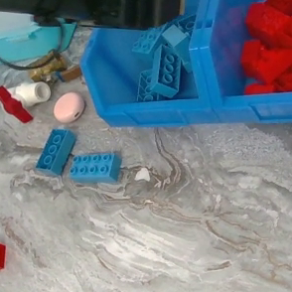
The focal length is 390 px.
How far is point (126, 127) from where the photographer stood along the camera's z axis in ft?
1.735

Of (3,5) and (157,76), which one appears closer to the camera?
(3,5)

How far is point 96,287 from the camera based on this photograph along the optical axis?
43.6cm

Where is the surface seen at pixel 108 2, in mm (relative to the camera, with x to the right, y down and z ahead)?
(-30, -118, 316)

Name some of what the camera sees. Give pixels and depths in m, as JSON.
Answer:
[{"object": "table", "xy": [244, 235], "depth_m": 0.384}]

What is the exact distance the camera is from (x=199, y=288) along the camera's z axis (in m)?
0.381

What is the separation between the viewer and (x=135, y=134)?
515 mm

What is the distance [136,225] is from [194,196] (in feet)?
0.248

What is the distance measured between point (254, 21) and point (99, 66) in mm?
197

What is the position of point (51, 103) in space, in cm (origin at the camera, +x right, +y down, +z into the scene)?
(-15.2, -6.8, 63.2)

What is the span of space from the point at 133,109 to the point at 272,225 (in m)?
0.203

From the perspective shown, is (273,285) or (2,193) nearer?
(273,285)

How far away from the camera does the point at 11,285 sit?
1.623 feet

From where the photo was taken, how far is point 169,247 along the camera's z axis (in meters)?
0.417

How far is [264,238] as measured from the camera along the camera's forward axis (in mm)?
373

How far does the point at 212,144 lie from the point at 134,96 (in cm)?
14.4

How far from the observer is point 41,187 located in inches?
21.77

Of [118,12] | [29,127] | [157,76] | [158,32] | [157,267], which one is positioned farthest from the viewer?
[29,127]
